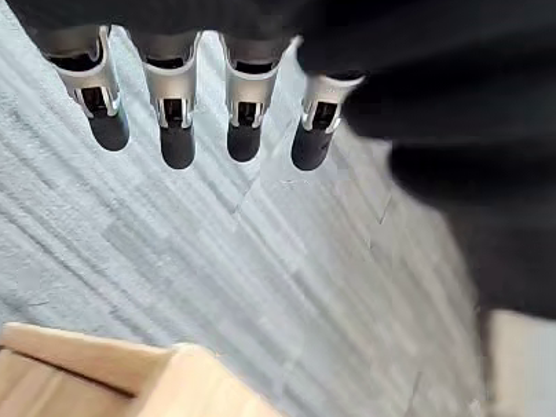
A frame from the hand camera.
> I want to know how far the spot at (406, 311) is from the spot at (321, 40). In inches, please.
53.2 inches
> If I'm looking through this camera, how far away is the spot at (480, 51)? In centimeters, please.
7.4 centimeters
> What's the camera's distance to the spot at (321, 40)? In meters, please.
0.072 meters
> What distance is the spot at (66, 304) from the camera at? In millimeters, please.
545 millimeters
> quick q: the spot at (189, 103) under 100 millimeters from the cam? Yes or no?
No
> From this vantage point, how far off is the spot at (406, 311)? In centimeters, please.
131.6 centimeters
